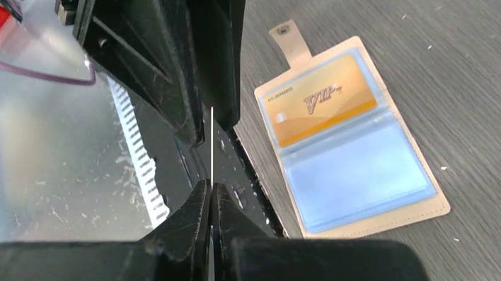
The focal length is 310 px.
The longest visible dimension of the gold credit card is 8.6 centimeters.
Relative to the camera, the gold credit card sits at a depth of 26.0 centimeters.
